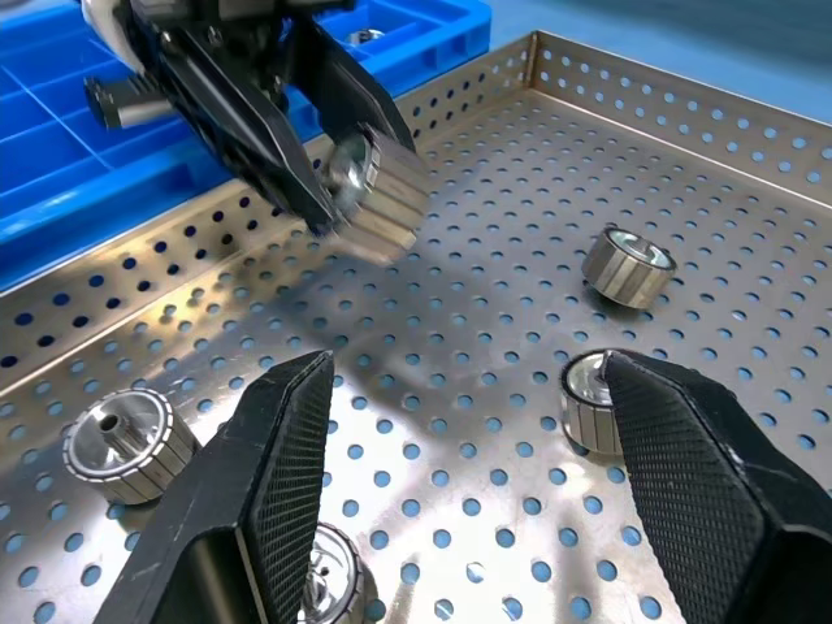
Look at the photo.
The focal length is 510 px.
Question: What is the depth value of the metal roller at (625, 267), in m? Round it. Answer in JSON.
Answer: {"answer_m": 0.21}

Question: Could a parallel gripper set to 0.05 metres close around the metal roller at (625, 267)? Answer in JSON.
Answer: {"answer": true}

